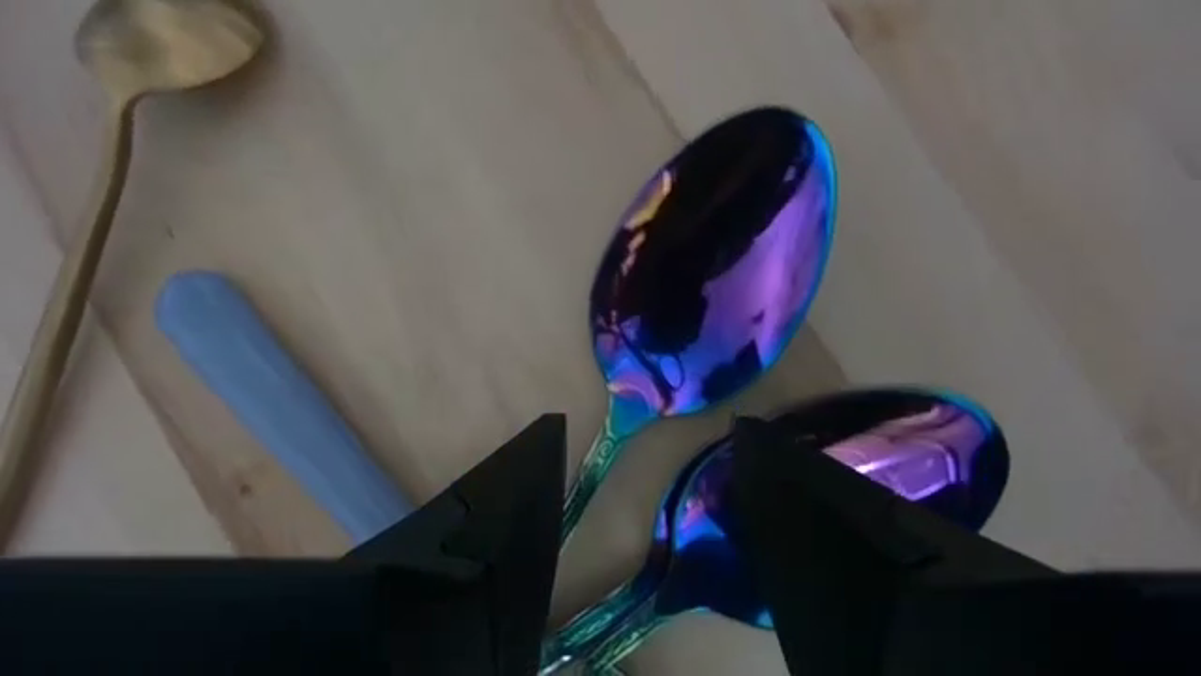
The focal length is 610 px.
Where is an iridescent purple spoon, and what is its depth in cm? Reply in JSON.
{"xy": [719, 246], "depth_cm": 11.8}
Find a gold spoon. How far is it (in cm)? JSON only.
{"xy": [156, 46], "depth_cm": 13.7}
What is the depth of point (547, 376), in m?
0.140
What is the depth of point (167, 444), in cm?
14.0
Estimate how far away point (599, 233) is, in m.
0.142
